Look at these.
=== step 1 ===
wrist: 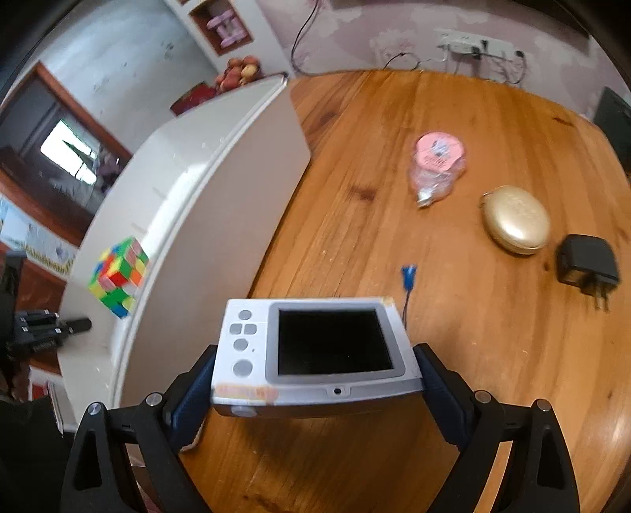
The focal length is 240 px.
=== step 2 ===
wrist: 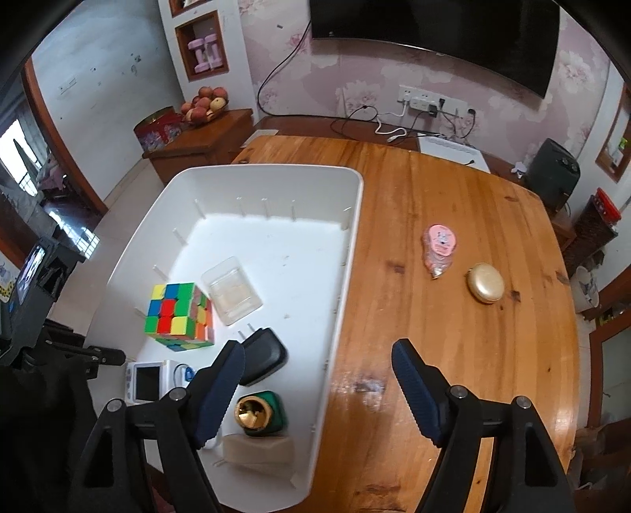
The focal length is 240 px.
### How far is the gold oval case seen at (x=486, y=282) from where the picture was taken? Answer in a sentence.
That's 25.0 cm.

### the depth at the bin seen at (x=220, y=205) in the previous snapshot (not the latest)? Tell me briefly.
Around 13.1 cm.

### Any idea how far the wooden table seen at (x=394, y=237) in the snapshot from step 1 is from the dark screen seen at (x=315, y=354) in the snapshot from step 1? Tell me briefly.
Around 10.4 cm.

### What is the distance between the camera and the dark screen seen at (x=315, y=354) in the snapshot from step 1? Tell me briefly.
Depth: 9.8 cm.

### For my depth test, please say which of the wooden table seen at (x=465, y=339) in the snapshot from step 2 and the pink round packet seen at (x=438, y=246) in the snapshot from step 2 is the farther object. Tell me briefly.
The pink round packet.

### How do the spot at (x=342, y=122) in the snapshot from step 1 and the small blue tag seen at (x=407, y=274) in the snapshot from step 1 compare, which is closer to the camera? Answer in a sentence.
The small blue tag seen at (x=407, y=274) in the snapshot from step 1 is nearer the lens.

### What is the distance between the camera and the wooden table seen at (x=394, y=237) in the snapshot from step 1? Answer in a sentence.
The depth is 16.3 cm.

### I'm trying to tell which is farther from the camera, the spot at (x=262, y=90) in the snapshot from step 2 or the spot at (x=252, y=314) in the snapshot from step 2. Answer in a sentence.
The spot at (x=262, y=90) in the snapshot from step 2 is further away.

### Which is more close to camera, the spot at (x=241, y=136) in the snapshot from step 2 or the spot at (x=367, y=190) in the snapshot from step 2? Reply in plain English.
Looks like the spot at (x=367, y=190) in the snapshot from step 2.

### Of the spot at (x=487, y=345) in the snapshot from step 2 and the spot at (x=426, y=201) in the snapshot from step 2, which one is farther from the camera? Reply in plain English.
The spot at (x=426, y=201) in the snapshot from step 2, I'd say.

